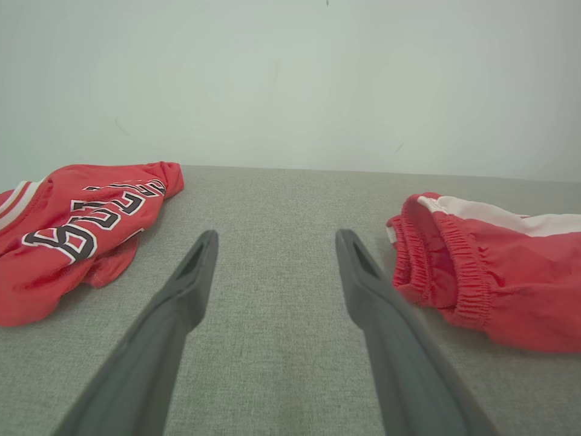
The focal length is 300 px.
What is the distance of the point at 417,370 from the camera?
0.203 ft

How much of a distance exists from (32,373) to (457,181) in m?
0.53

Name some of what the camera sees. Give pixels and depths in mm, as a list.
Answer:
- jersey (49,243): 208 mm

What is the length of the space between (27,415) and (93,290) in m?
0.09

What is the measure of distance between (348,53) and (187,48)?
0.30 metres

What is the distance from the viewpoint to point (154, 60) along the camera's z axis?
21.30 inches

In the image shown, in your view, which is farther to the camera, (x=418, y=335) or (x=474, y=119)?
(x=474, y=119)

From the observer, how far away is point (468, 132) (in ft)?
2.07

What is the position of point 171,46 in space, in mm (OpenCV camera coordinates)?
(-220, -316, 533)

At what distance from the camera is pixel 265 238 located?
0.954ft

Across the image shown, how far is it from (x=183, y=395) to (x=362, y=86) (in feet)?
1.92

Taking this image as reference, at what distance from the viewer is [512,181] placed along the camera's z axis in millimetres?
479

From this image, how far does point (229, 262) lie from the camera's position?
0.26m

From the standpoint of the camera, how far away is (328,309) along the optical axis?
22.4 centimetres

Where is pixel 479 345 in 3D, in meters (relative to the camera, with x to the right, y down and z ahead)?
(0.136, 0.092, 0.210)

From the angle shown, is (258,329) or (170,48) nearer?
(258,329)

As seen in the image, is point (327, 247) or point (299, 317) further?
point (327, 247)

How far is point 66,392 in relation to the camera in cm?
16.4
